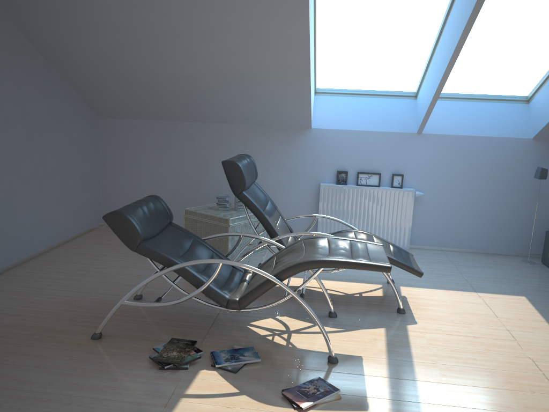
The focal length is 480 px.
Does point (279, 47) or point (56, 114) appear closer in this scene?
point (279, 47)

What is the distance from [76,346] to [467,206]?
4846 millimetres

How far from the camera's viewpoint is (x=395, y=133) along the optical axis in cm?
604

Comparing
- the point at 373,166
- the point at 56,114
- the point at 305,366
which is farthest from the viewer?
the point at 373,166

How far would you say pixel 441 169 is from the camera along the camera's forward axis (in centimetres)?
605

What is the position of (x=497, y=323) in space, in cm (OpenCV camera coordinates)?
(190, 100, 404)

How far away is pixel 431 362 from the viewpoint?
333 cm

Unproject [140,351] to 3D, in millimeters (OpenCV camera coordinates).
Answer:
(-936, 1011, 3315)

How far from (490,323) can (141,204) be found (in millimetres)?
3056

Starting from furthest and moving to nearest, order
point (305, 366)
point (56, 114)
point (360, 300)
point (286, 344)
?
point (56, 114), point (360, 300), point (286, 344), point (305, 366)

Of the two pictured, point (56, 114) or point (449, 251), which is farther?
point (449, 251)

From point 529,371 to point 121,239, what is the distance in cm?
297

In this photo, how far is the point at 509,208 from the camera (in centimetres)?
604

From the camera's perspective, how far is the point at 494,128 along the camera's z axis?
234 inches

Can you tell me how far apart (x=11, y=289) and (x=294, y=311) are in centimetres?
257

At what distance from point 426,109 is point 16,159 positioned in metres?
4.47

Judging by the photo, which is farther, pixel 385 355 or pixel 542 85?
pixel 542 85

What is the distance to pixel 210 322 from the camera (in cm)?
381

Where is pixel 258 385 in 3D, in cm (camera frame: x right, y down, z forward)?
(-10, 112, 296)

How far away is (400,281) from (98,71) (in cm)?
401

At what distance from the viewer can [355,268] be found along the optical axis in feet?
10.5

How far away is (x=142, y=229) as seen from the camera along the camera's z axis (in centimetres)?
340

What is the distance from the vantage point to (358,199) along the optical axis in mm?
6123
